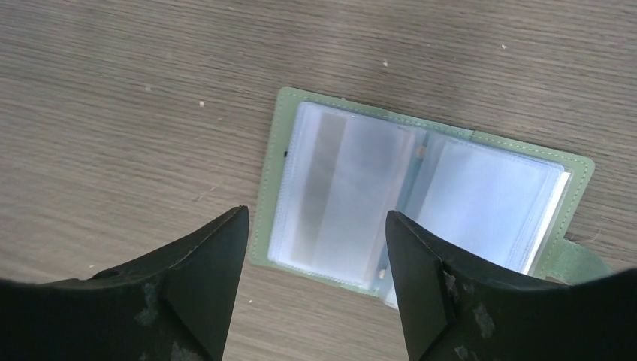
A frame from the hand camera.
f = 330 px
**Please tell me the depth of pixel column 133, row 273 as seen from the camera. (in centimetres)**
Roughly 8 centimetres.

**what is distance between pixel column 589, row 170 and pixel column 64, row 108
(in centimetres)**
Roughly 30 centimetres.

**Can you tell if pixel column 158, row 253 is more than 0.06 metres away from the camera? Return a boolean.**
True

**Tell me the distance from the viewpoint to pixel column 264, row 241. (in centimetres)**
Roughly 19 centimetres.

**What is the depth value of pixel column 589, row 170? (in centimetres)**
Roughly 16 centimetres.

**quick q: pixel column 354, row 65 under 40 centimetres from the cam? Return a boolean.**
True

